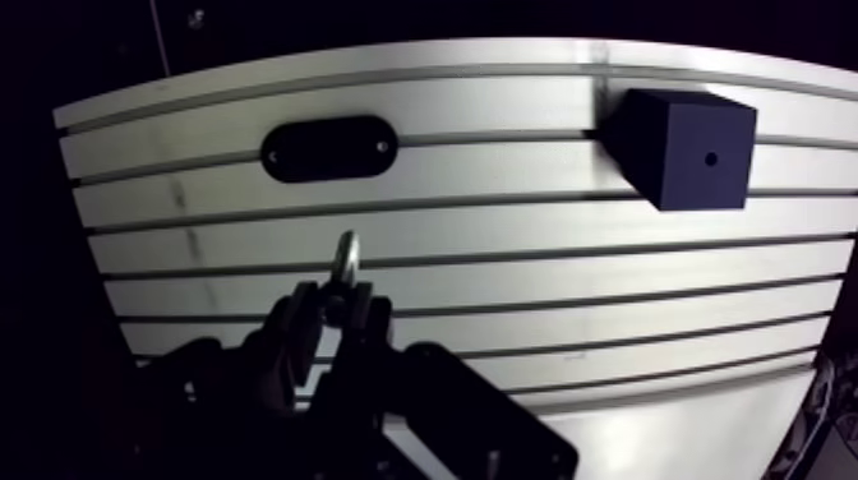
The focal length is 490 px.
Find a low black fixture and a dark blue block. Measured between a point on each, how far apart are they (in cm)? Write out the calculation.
Low black fixture: pixel (332, 148), depth ≈ 34.6 cm
Dark blue block: pixel (674, 134), depth ≈ 27.8 cm
Difference across the image ≈ 22.7 cm
Depth difference = 34.6 - 27.8 = 6.8 cm
Straight-line distance = √(difference across the image² + depth difference²) = √(22.7² + 6.8²) = 23.7 cm
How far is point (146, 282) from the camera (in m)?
0.416
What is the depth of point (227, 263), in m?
0.404
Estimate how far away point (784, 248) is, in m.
0.390
